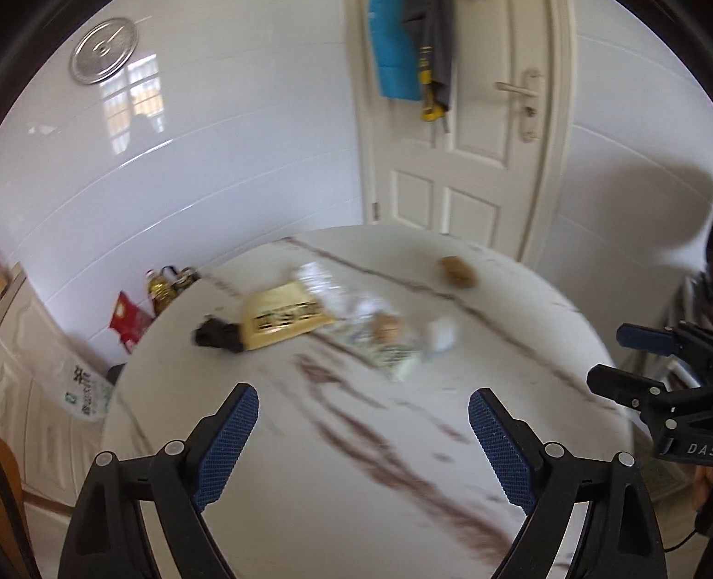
Query: Pick the farther one: the point at [482, 293] or the point at [221, 507].
Result: The point at [482, 293].
Query: Depth estimate for the point at [363, 319], please.
Result: 0.306m.
Query: Distance of the point at [221, 507] relative to the point at [260, 322]?
Result: 0.191m.
Query: What depth does the camera see the point at [470, 132] at?
Result: 0.879m.
Query: distance camera the point at [260, 322]
Result: 0.300m.
Query: How far does the point at [560, 405] lie from the point of view of this shot?
Result: 0.201m.
Query: Please tell me the depth of the point at [299, 367] as seen from the camera.
Result: 0.269m.
